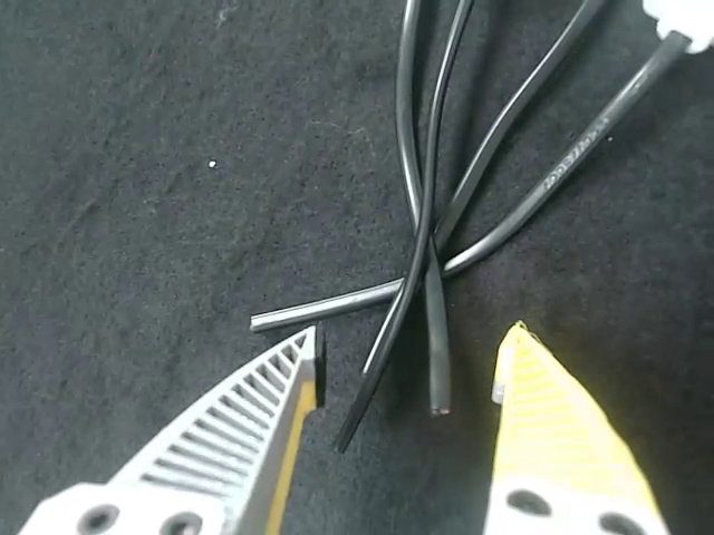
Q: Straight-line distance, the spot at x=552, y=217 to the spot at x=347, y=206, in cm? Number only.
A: 5.7
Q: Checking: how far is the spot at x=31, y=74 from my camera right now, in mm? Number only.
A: 196
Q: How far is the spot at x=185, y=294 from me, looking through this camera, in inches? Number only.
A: 6.5
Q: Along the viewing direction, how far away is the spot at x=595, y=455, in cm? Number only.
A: 8.5
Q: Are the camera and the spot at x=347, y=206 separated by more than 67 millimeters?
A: Yes
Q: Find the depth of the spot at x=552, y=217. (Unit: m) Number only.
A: 0.135
